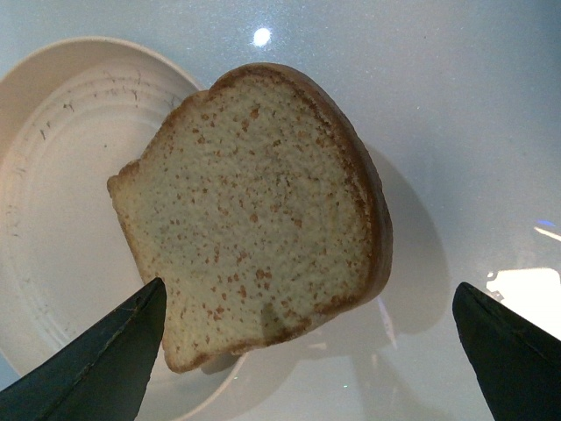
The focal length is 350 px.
Q1. The bread's position minus the fingertip position, in camera axes x right, y down, z forward, units of inches: what is it?
A1. (-0.8, -1.0, 1.4)

